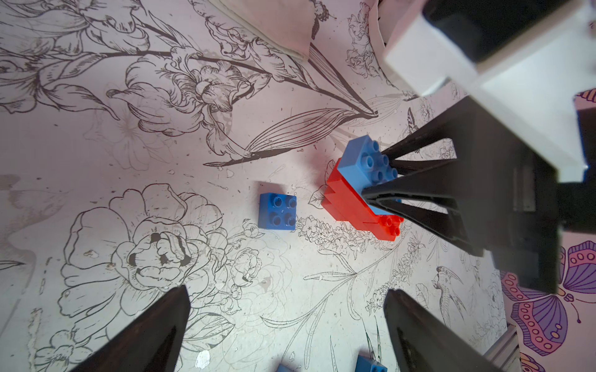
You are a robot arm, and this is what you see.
- What's the forward offset of the small blue square from the fingertips along the tool axis? Use inches.
- About 3.9 inches.
- Sideways adjustment for the small blue square? Use inches.
- Just about 0.4 inches left.
- How far ahead of the fingertips, along the approach axis, is the heart? Use inches.
- Something like 4.7 inches.
- hmm, the heart... left of my hand or right?
- Right, judging by the image.
